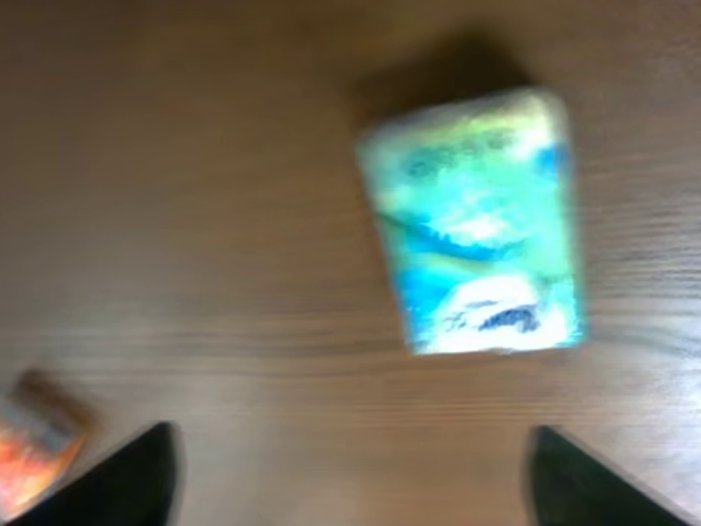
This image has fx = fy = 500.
measured depth of point 260,137 (cm): 18
measured depth of point 494,414 (cm): 20
measured depth of point 194,66 (cm): 18
measured depth of point 208,42 (cm): 17
measured depth of point 403,157 (cm): 15
